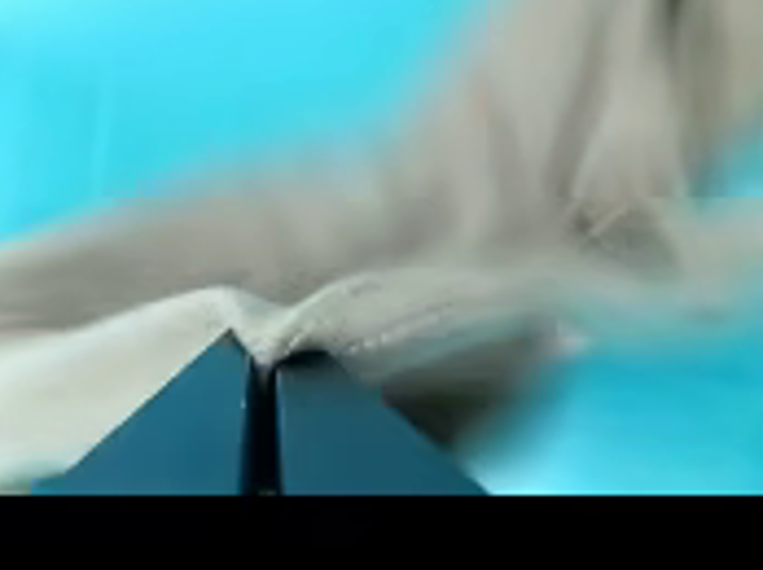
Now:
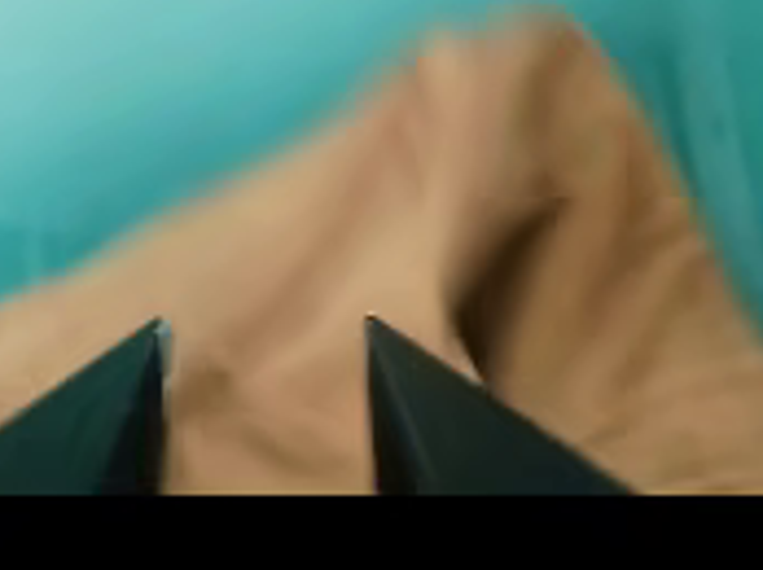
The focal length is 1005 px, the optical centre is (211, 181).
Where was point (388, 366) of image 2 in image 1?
on the gripper
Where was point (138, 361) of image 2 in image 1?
on the gripper
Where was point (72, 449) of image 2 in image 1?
on the gripper
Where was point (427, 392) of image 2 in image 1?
on the gripper
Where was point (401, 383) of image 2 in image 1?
on the gripper
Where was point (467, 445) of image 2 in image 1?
on the gripper
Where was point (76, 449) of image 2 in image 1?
on the gripper
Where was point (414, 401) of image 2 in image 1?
on the gripper
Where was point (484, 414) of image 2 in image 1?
on the gripper
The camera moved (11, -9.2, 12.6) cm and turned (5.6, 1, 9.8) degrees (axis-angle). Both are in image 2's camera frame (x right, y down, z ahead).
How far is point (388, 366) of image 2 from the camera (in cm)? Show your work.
Match in image 1: it moves with the camera, so can't triangulate
Depth ≈ 16.9 cm
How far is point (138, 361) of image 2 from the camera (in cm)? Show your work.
Match in image 1: it moves with the camera, so can't triangulate
Depth ≈ 17.2 cm
